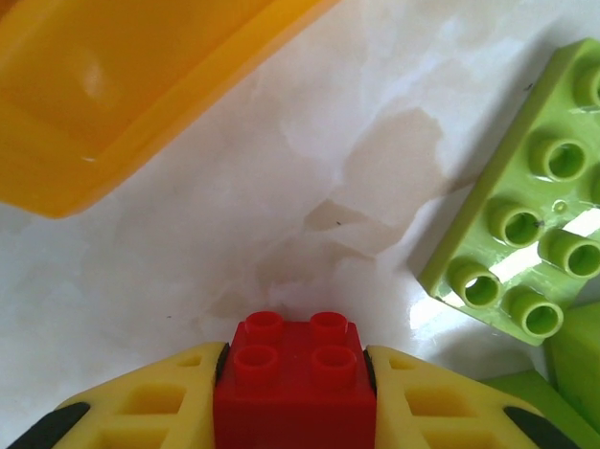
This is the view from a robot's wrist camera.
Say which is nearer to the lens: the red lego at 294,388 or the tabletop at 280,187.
the red lego

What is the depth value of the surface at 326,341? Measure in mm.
approx. 86 millimeters

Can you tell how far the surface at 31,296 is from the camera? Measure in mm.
approx. 105 millimeters

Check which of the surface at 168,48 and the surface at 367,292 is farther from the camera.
the surface at 367,292

